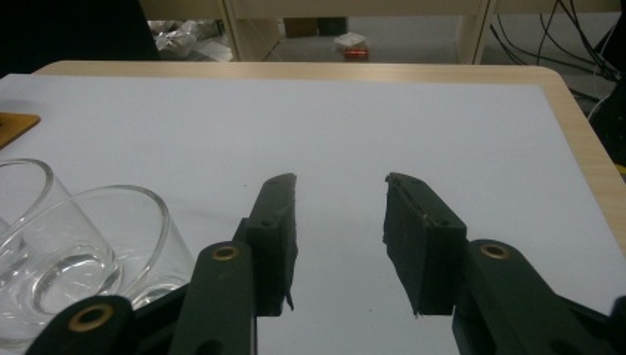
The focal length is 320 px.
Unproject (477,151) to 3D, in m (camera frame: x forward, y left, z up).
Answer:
(0.268, -0.138, 0.022)

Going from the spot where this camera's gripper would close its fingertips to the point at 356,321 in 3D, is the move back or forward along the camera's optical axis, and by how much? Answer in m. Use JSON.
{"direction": "forward", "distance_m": 0.068}

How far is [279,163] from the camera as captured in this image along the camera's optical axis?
0.283 m

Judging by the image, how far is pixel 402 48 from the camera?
1971mm

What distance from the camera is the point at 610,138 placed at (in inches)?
45.35

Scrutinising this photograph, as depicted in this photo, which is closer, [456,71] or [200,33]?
[456,71]

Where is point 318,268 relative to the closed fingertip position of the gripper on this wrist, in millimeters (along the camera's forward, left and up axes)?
(94, 6, -52)

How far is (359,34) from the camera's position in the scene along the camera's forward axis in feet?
7.127

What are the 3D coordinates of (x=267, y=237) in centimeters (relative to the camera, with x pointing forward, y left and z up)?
(7.6, 1.1, -1.4)

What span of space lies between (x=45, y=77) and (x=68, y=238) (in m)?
0.436

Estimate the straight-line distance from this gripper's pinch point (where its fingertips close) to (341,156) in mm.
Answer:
172

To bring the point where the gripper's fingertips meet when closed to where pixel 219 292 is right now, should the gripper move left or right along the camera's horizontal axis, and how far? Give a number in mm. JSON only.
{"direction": "left", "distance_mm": 26}

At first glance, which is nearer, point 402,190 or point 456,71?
point 402,190

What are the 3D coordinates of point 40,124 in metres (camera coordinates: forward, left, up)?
(0.376, 0.322, 0.063)

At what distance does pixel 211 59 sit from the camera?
6.574ft

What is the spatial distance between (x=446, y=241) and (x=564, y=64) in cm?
209.4

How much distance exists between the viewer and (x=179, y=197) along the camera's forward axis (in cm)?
26.6

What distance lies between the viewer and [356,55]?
189.8 cm

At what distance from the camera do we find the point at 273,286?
79mm

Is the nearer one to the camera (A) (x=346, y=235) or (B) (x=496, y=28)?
(A) (x=346, y=235)

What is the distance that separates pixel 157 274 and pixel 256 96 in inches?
10.77

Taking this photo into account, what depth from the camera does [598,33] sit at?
1662mm

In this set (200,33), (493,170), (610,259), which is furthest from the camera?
(200,33)

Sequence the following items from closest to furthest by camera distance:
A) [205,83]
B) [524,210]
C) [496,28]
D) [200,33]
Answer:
[524,210] → [205,83] → [496,28] → [200,33]

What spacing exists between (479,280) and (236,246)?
50 millimetres

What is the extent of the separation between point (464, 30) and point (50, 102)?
1.829 m

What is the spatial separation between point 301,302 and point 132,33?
5.022ft
